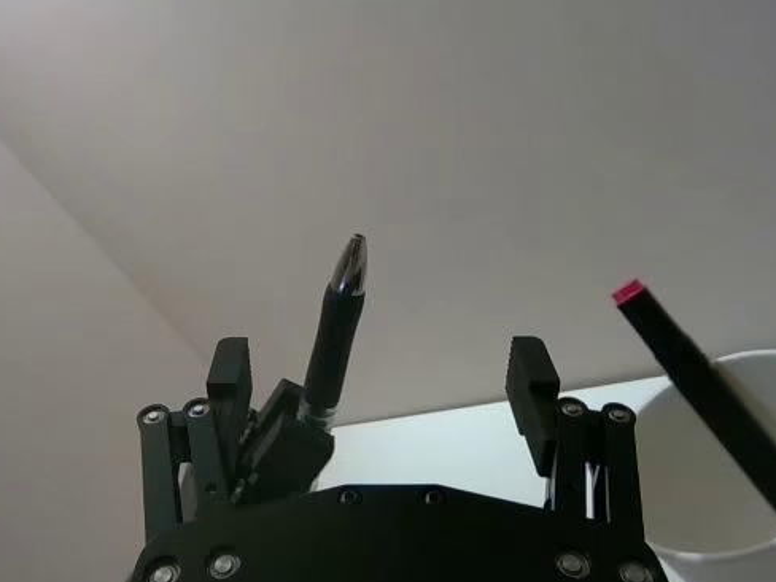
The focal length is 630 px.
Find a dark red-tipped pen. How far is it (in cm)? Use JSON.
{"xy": [684, 363], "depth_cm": 23.4}
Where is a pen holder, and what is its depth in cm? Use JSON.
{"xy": [710, 525], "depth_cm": 23.8}
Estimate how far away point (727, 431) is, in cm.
22.6
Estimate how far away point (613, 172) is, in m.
0.377
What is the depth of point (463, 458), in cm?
53.9
